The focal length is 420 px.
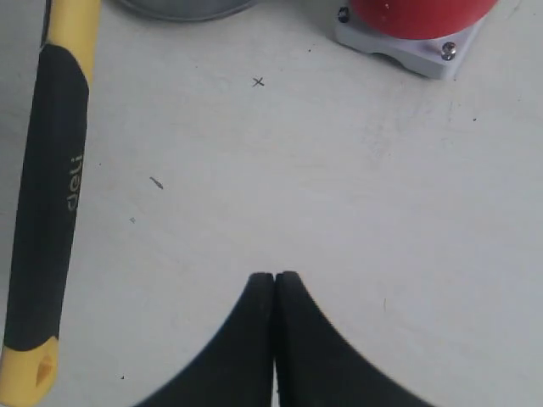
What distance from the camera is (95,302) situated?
301mm

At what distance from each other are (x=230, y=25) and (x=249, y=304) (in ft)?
0.884

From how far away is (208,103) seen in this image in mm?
311

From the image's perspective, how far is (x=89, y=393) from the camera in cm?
28.9

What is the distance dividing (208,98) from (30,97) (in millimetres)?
156

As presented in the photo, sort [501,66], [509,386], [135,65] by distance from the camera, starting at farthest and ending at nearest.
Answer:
[135,65]
[501,66]
[509,386]

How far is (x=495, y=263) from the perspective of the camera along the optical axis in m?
0.249

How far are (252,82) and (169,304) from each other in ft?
0.552

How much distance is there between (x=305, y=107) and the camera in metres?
0.293

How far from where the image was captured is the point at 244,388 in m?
0.065

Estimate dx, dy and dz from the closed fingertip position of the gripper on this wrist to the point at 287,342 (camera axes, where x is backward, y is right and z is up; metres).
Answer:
(0.036, 0.002, 0.003)

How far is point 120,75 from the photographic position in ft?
1.090

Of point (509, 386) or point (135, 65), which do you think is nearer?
point (509, 386)

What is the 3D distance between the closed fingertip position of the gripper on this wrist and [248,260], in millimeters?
164

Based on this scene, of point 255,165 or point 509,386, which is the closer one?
point 509,386

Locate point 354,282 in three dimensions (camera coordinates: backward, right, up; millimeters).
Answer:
(-264, 53, -60)

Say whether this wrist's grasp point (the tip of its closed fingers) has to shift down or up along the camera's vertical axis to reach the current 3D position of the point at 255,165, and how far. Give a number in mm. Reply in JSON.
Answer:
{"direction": "up", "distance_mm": 49}

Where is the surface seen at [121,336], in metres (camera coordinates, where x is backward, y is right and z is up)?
(-0.292, -0.103, -0.103)

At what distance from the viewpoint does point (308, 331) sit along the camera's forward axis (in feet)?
0.277

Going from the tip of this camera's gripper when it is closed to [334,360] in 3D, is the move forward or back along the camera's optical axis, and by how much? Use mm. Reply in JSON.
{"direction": "back", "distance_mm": 46}

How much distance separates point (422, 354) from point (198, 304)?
14.4cm

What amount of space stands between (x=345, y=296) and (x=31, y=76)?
1.009ft

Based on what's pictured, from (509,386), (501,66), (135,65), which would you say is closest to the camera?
(509,386)

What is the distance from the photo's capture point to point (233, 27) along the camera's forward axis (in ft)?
1.042

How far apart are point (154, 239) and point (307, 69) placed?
0.163 meters

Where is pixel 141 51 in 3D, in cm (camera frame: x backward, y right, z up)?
(-33.2, -10.2, 10.7)

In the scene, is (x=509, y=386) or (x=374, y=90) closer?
(x=509, y=386)
